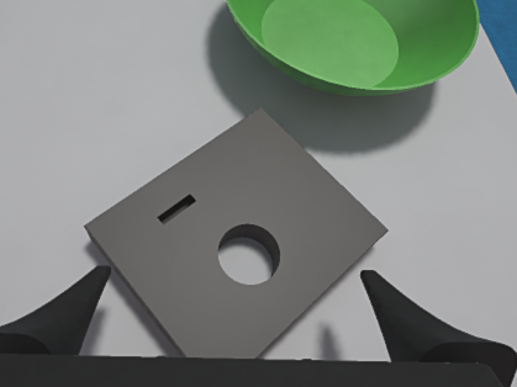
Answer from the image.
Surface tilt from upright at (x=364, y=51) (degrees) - 90 deg
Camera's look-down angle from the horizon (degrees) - 62 deg
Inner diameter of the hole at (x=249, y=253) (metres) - 0.027 m
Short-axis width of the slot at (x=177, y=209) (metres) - 0.005 m
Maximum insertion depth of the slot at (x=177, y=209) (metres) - 0.009 m
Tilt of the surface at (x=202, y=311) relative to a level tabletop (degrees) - 0 deg
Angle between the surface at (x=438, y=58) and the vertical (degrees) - 37 deg
